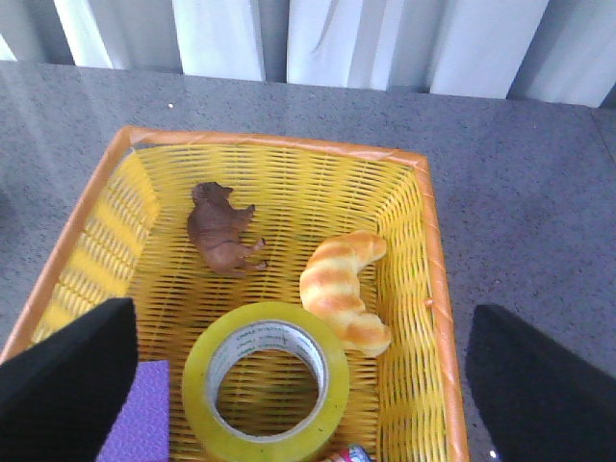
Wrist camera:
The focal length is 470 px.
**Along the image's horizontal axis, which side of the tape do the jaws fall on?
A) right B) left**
A

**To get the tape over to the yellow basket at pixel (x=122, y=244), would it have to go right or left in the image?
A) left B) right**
A

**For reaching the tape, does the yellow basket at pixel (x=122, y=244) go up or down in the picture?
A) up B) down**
B

